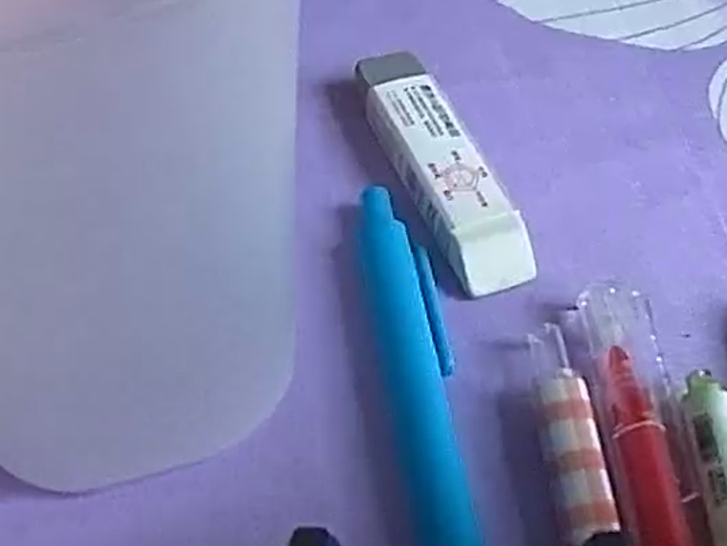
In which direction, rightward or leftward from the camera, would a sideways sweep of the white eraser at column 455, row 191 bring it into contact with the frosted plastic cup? Leftward.
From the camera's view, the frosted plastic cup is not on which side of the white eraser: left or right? Right.
